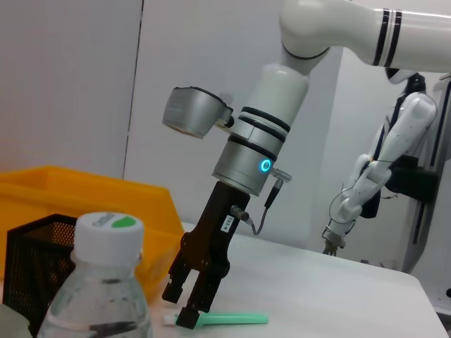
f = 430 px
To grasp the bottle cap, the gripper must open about 1.2 in.
